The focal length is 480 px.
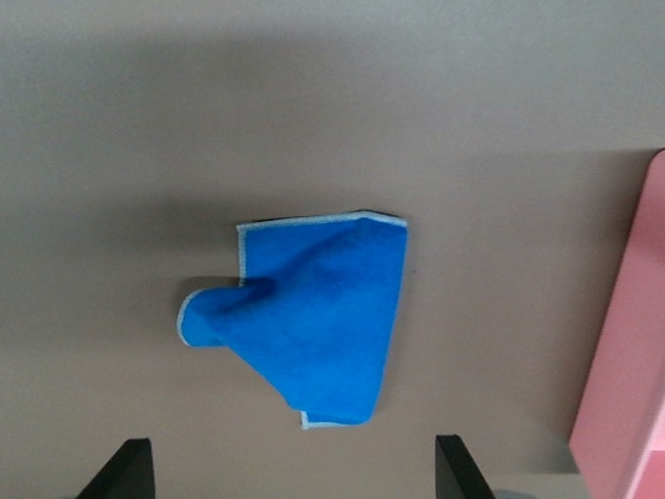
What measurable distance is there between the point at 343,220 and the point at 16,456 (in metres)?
0.429

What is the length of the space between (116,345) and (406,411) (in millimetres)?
276

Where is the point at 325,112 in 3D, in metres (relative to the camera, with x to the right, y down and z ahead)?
(-0.005, -0.095, 0.339)

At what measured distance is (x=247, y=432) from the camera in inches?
18.45

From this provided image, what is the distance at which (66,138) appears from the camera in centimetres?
34.7

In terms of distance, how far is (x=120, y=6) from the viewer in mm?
311

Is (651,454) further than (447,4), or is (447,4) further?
(651,454)

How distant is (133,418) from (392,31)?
41.4cm

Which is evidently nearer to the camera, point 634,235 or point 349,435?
point 634,235

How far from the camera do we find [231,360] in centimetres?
43.2

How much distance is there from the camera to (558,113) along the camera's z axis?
1.107 feet

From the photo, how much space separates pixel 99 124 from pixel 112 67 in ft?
0.136

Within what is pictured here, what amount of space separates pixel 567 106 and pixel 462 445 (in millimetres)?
281

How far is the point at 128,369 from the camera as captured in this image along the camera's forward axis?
0.436m

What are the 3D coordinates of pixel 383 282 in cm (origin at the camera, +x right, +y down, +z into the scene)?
(3.9, 2.5, 36.7)

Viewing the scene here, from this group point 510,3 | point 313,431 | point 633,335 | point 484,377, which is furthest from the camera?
point 313,431

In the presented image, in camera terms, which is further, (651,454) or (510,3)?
(651,454)

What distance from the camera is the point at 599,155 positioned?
34.9 centimetres

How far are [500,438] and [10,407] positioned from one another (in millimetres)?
484

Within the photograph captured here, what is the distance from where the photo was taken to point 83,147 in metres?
0.349

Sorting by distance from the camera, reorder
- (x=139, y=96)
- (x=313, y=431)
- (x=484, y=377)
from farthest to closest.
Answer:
(x=313, y=431), (x=484, y=377), (x=139, y=96)

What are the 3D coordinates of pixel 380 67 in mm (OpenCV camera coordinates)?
(32, -121, 326)

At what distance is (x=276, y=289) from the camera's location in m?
0.368
